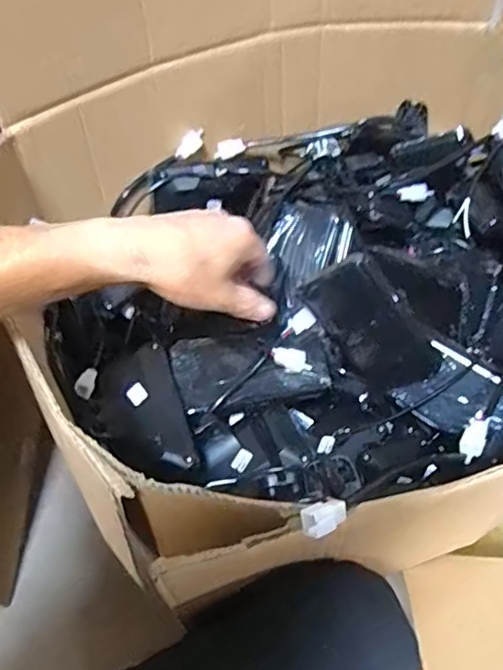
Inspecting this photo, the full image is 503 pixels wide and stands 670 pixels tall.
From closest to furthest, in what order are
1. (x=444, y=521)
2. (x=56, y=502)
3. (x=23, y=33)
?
(x=444, y=521) < (x=23, y=33) < (x=56, y=502)

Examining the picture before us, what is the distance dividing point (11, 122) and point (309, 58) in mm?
363

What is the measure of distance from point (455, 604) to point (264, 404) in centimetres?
27.4

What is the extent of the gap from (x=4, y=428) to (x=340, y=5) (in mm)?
664

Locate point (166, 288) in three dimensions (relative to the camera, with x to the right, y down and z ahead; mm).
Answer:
(-58, -26, 419)

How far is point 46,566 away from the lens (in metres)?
0.896

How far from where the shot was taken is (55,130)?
2.158 ft

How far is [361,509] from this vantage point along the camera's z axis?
36.4 centimetres

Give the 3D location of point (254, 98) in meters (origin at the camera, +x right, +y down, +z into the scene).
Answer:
(0.009, -0.285, 0.800)

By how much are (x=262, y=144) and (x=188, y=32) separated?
0.143 metres

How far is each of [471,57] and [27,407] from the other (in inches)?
30.11

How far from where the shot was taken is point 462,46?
760mm

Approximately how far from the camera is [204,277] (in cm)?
43.0

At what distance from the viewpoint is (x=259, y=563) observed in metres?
0.371

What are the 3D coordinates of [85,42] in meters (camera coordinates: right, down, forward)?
(-0.166, -0.286, 0.672)

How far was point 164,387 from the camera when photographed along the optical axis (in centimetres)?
58.9

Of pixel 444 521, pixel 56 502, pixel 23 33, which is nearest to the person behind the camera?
pixel 444 521

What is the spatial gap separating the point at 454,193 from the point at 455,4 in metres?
0.218

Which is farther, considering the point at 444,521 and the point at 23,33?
the point at 23,33

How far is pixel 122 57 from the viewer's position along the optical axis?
70.0cm

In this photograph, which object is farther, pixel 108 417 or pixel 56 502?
pixel 56 502

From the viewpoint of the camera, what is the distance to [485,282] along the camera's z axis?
2.121 ft
